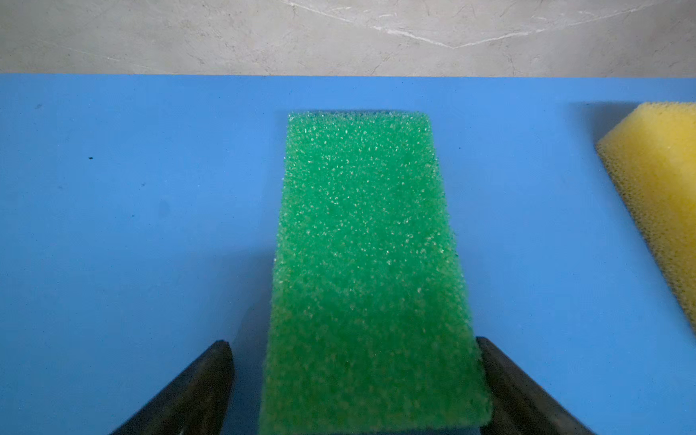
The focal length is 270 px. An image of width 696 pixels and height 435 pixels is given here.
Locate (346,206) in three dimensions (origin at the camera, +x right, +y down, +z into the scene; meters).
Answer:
(0.000, -0.004, 0.104)

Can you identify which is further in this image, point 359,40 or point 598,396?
point 359,40

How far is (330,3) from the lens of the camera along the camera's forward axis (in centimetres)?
27.3

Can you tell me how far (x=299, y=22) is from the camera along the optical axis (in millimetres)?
288

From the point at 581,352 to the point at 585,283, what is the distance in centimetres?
2.7

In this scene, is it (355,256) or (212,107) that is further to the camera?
(212,107)

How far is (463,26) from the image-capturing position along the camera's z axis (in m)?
0.29

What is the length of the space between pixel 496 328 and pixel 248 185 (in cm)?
12.0

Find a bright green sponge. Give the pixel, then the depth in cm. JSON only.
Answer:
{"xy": [364, 267], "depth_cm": 9.4}

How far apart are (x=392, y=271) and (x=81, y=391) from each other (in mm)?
111

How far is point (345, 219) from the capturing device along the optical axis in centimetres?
10.2

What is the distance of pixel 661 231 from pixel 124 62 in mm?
498

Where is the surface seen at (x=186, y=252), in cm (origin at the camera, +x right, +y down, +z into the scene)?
(-6.7, 1.3, 11.3)

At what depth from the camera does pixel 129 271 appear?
10.9cm

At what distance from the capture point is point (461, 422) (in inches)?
3.05

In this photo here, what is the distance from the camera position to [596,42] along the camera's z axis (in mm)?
317

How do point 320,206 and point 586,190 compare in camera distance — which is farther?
point 586,190

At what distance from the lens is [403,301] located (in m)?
0.09
